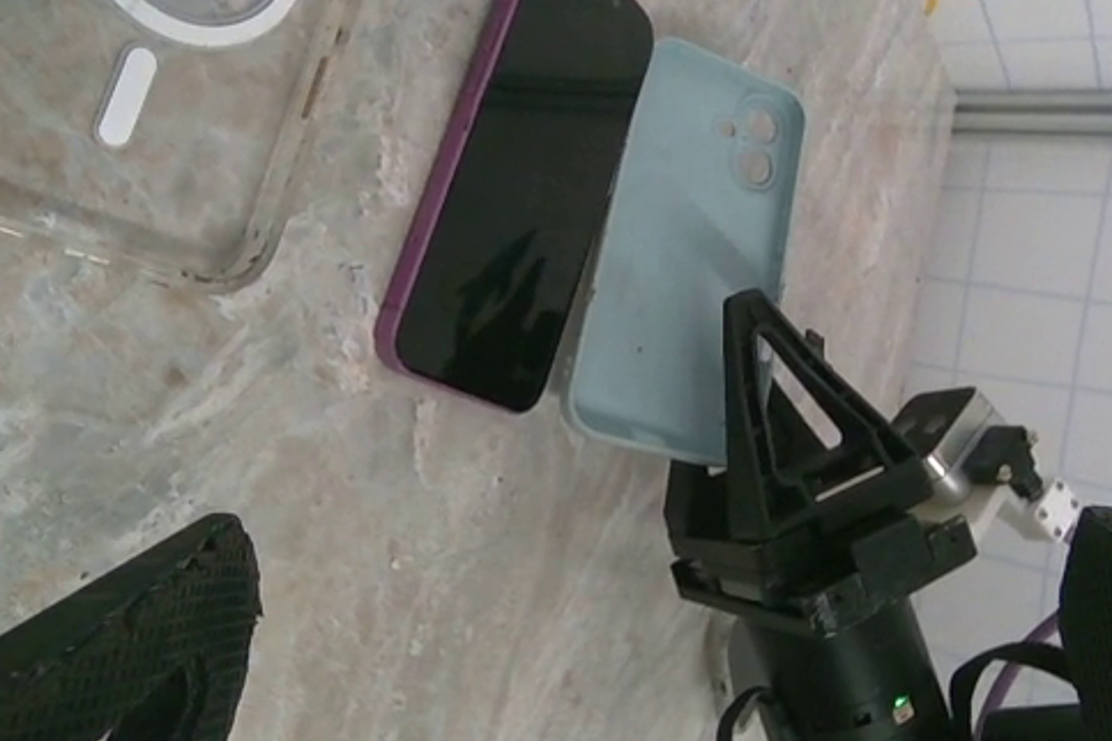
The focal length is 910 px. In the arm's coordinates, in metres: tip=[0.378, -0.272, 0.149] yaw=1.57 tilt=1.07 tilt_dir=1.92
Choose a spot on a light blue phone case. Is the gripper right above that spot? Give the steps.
Light blue phone case: pixel (684, 258)
Spot straight below the gripper: (4, 365)
Offset right in the picture ≈ 0.209 m
Offset up in the picture ≈ -0.012 m, after correcting for the viewing angle (in raw pixels, the point is above the landing spot)
Picture right, in the arm's axes = (cos(yaw), sin(yaw)) = (cos(1.57), sin(1.57)) = (0.001, 1.000)
Picture up, in the arm's axes = (-sin(yaw), cos(yaw)) = (-1.000, 0.001)
Move = offset right * picture right + offset up * picture up = 0.209 * (0.001, 1.000) + (-0.012) * (-1.000, 0.001) = (0.012, 0.209) m
Goal = tip + move = (0.378, -0.272) + (0.012, 0.209) = (0.390, -0.063) m
Length of the move = sqrt(0.012^2 + 0.209^2) = 0.209 m
Lined up (within 0.02 m)? 0.209 >= 0.02, so no
